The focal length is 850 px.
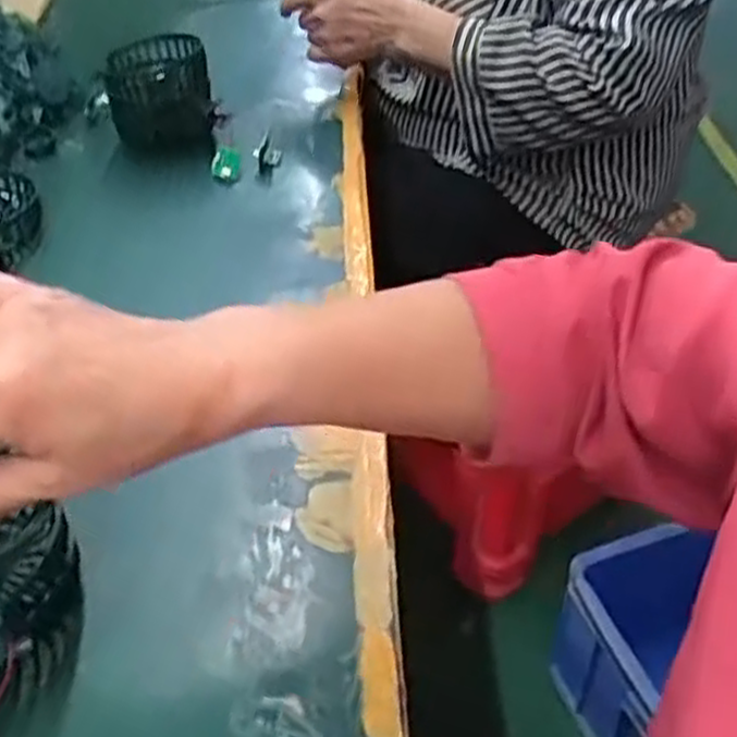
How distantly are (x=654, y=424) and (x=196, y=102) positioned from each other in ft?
1.719

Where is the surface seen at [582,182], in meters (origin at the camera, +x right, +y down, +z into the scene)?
(0.212, -0.184, 0.835)

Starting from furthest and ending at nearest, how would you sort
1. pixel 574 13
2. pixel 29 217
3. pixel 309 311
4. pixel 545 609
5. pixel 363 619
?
pixel 545 609 > pixel 574 13 > pixel 29 217 > pixel 363 619 > pixel 309 311

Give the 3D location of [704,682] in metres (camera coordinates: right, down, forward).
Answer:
(0.102, 0.095, 0.267)

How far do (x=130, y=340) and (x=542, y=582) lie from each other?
3.428 ft

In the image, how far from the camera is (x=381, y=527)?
1.393ft

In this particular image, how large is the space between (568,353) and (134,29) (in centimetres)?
125.4

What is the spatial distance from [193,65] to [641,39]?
1.206 feet

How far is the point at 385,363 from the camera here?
1.068 feet

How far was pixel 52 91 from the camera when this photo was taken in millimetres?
775

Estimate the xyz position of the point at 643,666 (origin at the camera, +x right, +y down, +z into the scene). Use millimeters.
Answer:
(296, 320, 941)

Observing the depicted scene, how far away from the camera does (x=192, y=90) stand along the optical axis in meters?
0.701

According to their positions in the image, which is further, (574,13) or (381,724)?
(574,13)

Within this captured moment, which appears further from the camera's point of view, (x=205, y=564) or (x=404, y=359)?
(x=205, y=564)

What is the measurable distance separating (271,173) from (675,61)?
35.6 centimetres

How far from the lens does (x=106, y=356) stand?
276 mm

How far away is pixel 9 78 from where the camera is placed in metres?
0.777

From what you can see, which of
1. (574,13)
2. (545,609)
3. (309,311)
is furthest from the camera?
(545,609)

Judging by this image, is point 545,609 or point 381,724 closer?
point 381,724

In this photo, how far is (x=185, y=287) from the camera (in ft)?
2.390

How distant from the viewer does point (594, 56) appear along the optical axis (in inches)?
27.03

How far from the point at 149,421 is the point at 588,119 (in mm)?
549

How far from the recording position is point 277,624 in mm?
386
